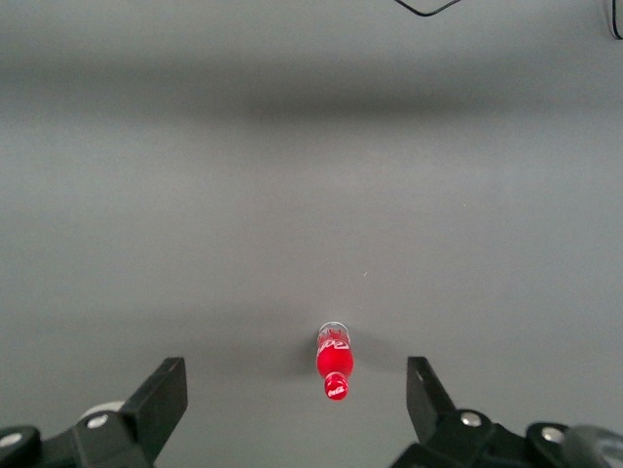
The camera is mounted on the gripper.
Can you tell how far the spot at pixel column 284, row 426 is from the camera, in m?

about 0.66 meters

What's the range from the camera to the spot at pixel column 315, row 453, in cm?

about 67 centimeters

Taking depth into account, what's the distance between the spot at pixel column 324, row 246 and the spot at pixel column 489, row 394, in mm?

about 376 millimeters

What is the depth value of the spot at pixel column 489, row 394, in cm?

about 66 centimeters

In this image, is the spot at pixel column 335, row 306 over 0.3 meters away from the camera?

yes

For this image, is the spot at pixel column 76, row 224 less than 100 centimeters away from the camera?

yes

